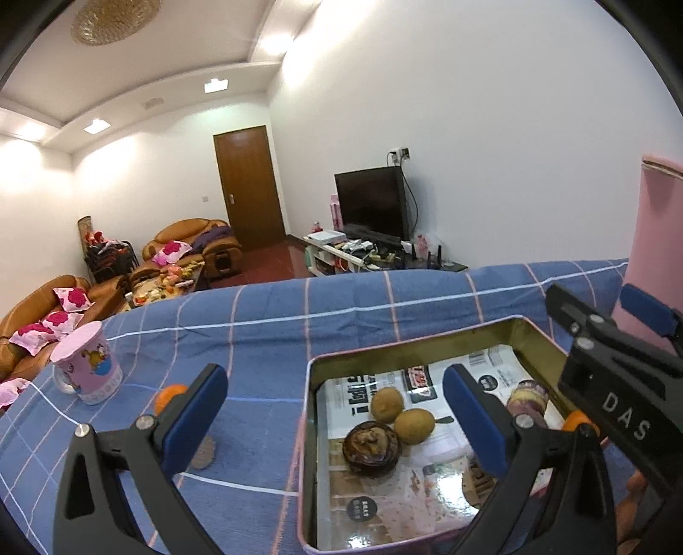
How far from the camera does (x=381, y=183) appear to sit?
4.951ft

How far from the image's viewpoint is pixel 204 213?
12.063 feet

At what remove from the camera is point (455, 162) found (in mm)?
1111

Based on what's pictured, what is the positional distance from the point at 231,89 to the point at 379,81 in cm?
316.5

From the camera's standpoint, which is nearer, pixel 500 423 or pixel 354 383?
pixel 500 423

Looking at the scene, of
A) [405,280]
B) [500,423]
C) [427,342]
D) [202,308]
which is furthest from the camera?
[202,308]

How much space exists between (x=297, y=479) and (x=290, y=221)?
13.983 ft

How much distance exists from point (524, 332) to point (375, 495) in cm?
18.8

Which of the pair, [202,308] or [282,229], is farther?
[282,229]

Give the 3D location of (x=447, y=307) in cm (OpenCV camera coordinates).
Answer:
(11.5, 1.5, 24.8)

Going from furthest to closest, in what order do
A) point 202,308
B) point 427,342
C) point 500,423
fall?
point 202,308, point 427,342, point 500,423

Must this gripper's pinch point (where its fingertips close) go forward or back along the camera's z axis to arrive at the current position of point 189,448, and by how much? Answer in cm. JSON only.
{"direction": "back", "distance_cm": 6.4}

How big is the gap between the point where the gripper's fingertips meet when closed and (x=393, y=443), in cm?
7.7

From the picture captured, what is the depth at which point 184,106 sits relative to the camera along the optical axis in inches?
116.10

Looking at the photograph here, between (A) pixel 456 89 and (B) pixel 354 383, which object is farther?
(A) pixel 456 89

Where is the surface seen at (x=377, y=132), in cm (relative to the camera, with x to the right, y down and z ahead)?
(30.7, -110.9, 156.0)

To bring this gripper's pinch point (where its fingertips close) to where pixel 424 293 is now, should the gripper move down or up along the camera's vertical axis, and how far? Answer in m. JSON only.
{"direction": "up", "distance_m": 0.033}

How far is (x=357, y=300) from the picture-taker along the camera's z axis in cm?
27.1

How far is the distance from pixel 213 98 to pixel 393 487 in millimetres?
4886

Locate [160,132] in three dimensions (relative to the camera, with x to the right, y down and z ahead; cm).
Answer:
(-277.9, -256.7, 292.0)

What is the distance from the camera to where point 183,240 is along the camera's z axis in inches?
128.39

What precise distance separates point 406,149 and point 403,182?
21.8cm

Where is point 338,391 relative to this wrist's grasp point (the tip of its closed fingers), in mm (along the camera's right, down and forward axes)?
(4, 50, 83)

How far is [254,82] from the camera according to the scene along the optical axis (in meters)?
2.99

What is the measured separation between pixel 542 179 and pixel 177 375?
124.4 centimetres

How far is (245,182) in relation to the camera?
3.85 meters

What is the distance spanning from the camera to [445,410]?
0.594 feet
